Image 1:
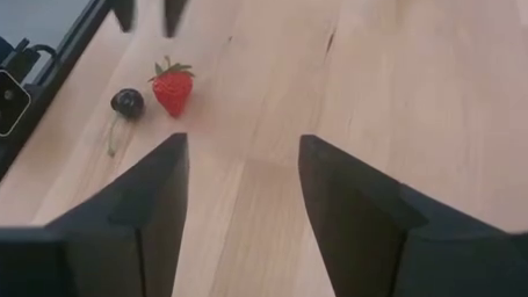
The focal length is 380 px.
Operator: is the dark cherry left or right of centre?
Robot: Left
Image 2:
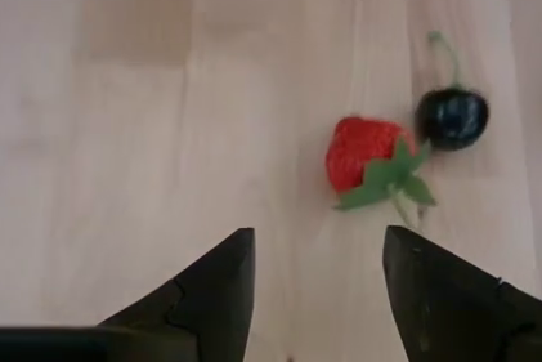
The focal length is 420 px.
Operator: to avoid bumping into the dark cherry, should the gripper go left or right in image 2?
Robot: Left
